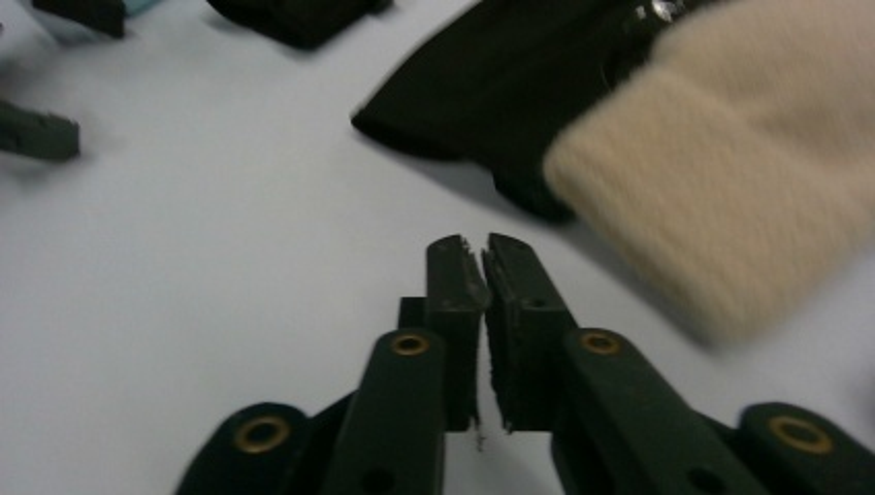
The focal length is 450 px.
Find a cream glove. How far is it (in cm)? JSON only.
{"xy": [743, 145], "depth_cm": 12.5}
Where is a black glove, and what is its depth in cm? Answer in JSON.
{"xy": [485, 93], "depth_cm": 16.8}
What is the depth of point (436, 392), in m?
0.060
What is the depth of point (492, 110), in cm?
16.2
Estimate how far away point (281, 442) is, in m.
0.053
